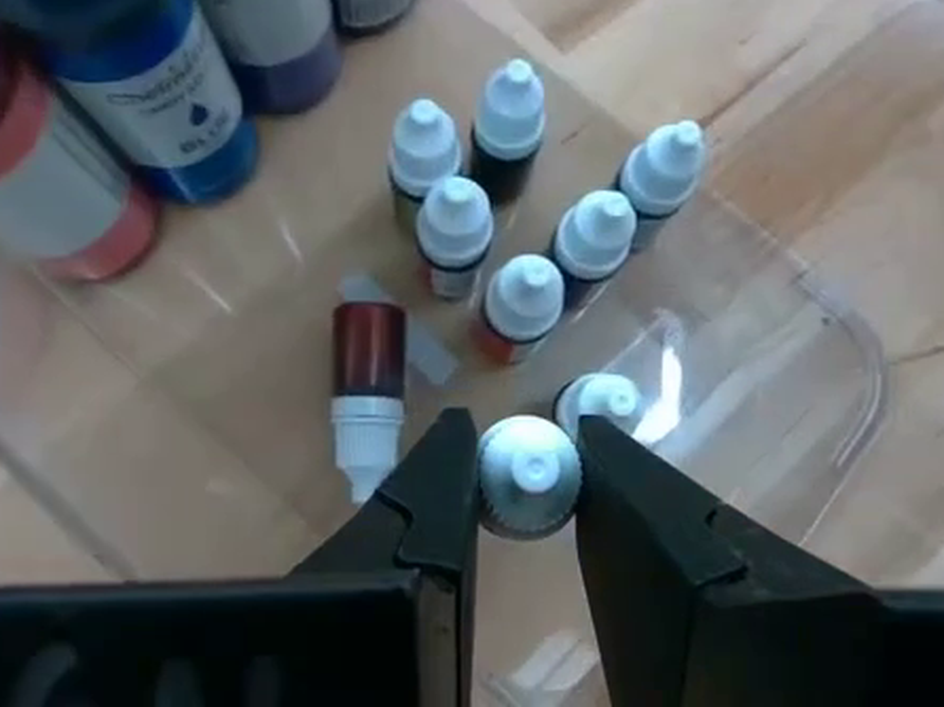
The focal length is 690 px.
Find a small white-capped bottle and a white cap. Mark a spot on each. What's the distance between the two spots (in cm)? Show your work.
Small white-capped bottle: at (525, 293), depth ≈ 14.9 cm
White cap: at (511, 113), depth ≈ 16.1 cm
Gap across the image ≈ 4.3 cm
Depth gap = 16.1 - 14.9 = 1.2 cm
Total distance = sqrt(gap across the image^2 + depth gap^2) = sqrt(4.3^2 + 1.2^2) = 4.5 cm
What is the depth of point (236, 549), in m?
0.172
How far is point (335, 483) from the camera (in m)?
0.177
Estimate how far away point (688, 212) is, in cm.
20.4
